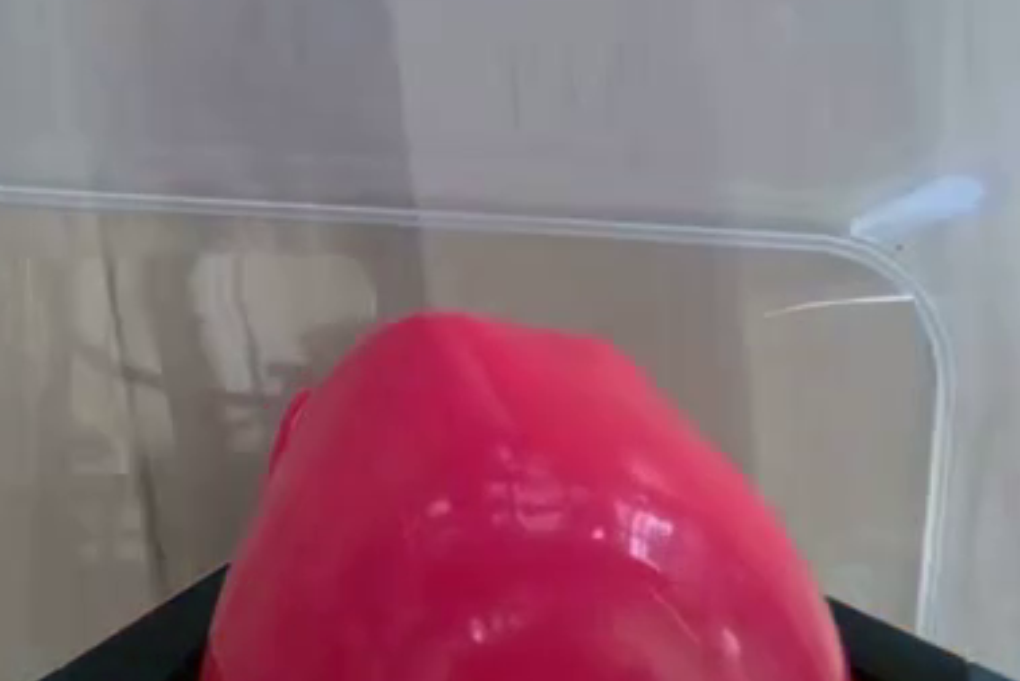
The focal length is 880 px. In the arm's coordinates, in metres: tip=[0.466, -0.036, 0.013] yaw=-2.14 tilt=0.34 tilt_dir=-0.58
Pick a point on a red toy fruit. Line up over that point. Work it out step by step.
Red toy fruit: pixel (531, 628)
Going straight down, the gripper lands at: (493, 596)
Offset right in the picture ≈ -0.001 m
Offset up in the picture ≈ 0.005 m (measured parallel to the ground, though from here the point appears below the landing spot)
Picture right, in the arm's axes = (cos(yaw), sin(yaw)) = (cos(-2.14), sin(-2.14)) = (-0.539, -0.842)
Picture up, in the arm's axes = (-sin(yaw), cos(yaw)) = (0.842, -0.539)
Move = offset right · picture right + offset up · picture up = -0.001 · (-0.539, -0.842) + 0.005 · (0.842, -0.539) = (0.005, -0.002) m
Target = tip + move = (0.466, -0.036) + (0.005, -0.002) = (0.471, -0.038) m
Distance to move = √(0.005² + (-0.002)²) = 0.005 m
Already lined up (within 0.02 m)? 0.005 < 0.02, so yes
